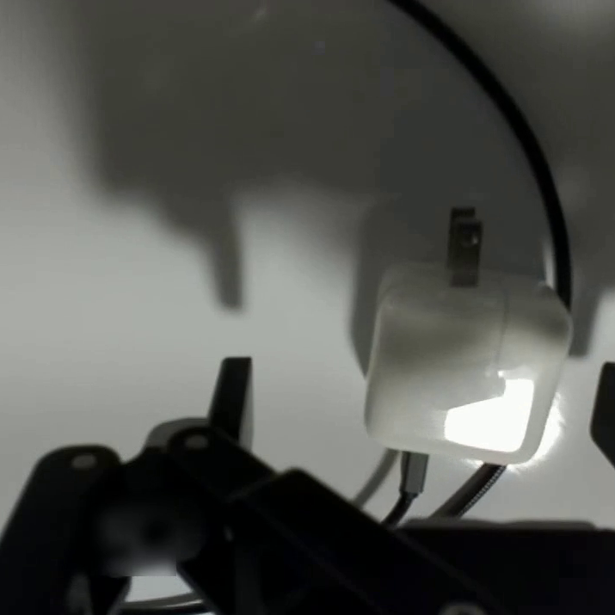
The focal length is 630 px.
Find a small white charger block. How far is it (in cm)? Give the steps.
Location: (470, 342)
Opposite edges: (371, 349), (559, 376)
Span in pixels = sqrt((559 - 371)**2 + (376 - 349)**2) = 190 px
Physical span ~ 4.5 cm
Distance = focal length * physical span / span in pixels = 630 * 4.5 / 190 = 14.9 cm
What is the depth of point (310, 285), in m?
0.18
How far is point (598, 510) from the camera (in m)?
0.20
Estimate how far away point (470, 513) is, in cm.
20.7
